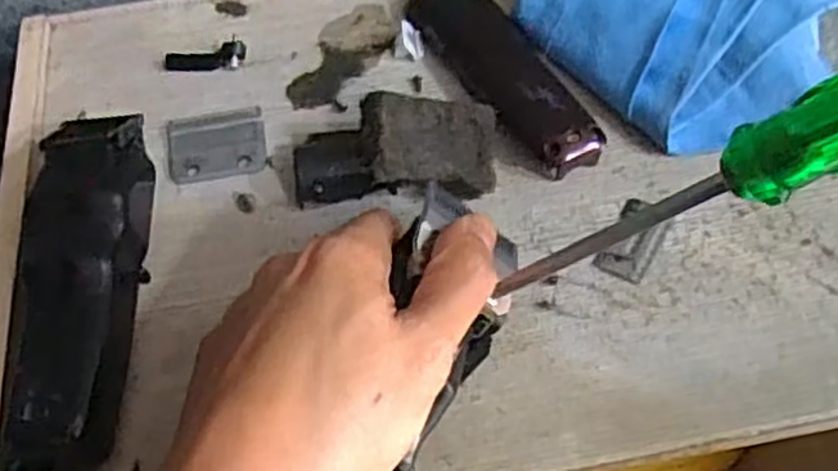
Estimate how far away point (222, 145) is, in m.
0.41
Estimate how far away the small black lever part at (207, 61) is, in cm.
43.3
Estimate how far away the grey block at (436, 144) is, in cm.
37.9
